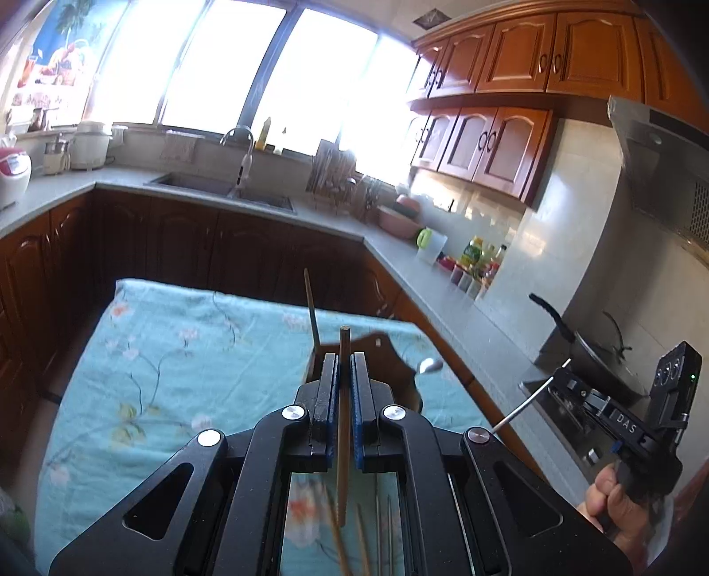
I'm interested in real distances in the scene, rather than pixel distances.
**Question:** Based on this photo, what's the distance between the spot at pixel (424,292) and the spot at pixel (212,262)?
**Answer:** 96.8 centimeters.

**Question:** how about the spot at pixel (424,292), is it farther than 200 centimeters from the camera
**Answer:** No.

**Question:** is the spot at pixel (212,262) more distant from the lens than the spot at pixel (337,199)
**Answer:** No.

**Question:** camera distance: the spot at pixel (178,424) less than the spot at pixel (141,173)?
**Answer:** Yes.

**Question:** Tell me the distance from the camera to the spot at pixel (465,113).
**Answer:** 109.6 centimeters.

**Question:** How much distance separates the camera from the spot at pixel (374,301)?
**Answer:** 114.9 centimeters.

